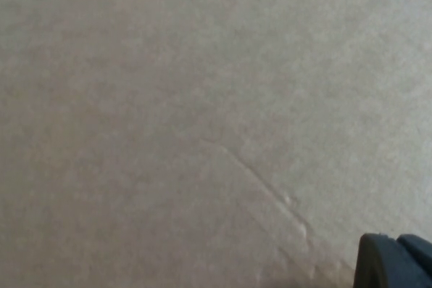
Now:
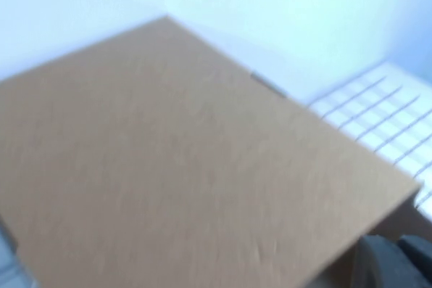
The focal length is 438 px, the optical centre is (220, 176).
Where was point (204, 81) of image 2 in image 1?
out of view
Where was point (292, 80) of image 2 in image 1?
out of view
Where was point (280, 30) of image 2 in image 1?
out of view
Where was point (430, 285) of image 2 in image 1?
on the gripper
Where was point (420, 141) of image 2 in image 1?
out of view
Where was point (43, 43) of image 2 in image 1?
out of view
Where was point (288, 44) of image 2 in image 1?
out of view
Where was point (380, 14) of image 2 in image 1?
out of view
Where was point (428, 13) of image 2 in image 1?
out of view
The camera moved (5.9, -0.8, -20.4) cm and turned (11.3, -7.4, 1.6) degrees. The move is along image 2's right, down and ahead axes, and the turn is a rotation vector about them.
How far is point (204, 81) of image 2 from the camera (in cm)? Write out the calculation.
Match in image 1: out of view, so can't triangulate
Estimated depth: about 44.7 cm
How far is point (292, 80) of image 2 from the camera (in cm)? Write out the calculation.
Match in image 1: out of view, so can't triangulate
Estimated depth: about 77.6 cm
